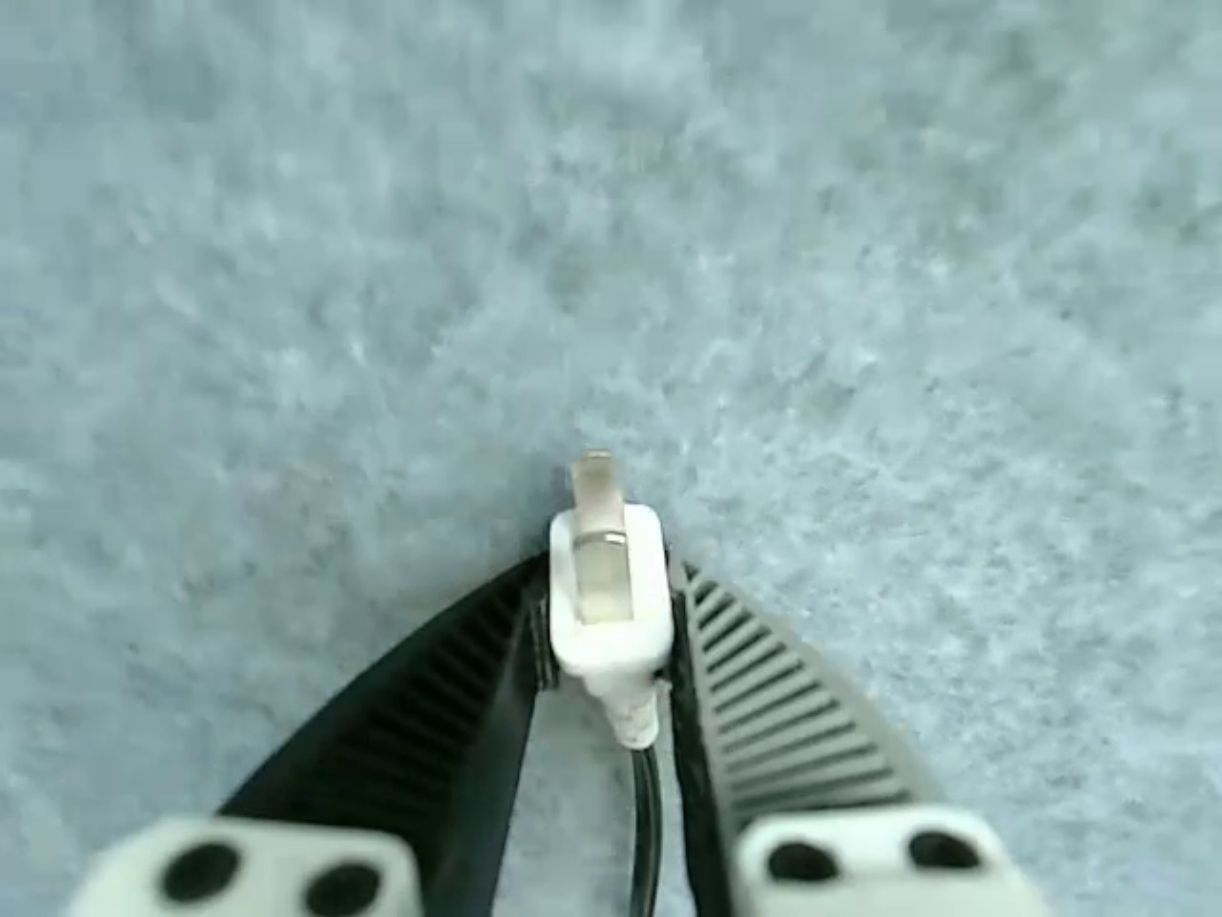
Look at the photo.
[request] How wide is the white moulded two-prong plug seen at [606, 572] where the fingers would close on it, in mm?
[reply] The white moulded two-prong plug seen at [606, 572] is roughly 15 mm across.
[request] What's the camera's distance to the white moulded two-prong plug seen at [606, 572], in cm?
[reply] The distance between the lens and the white moulded two-prong plug seen at [606, 572] is 10.5 cm.
